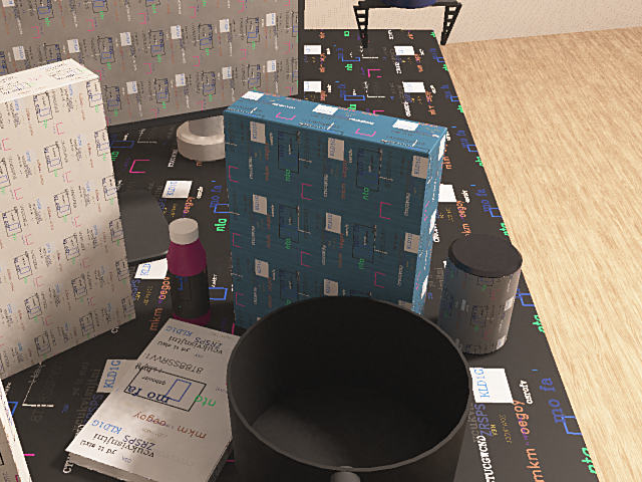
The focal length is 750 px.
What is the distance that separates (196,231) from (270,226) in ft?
0.285

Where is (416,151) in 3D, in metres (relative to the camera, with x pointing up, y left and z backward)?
(0.074, -0.079, -0.630)

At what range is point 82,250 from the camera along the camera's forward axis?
29.61 inches

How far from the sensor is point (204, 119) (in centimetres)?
112.5

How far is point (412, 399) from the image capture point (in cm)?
72.8

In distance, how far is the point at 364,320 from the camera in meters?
0.711

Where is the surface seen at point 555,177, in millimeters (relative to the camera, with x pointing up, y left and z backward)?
(205, -752, -2469)

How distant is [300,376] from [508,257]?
23.9cm

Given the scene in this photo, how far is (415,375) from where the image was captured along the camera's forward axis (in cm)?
71.2

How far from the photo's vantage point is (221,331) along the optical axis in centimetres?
80.3

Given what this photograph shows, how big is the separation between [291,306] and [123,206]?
0.425 metres

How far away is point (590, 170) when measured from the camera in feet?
8.238

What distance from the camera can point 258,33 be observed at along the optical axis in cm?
91.4

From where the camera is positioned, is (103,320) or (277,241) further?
(103,320)

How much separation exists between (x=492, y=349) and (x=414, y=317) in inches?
6.29

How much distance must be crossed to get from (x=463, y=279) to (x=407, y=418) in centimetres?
14.7

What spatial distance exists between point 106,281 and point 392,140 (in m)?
0.348

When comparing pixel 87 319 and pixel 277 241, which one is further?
pixel 87 319

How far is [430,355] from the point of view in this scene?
0.685m

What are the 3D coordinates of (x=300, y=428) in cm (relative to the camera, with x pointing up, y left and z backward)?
(-17.7, 2.0, -71.1)
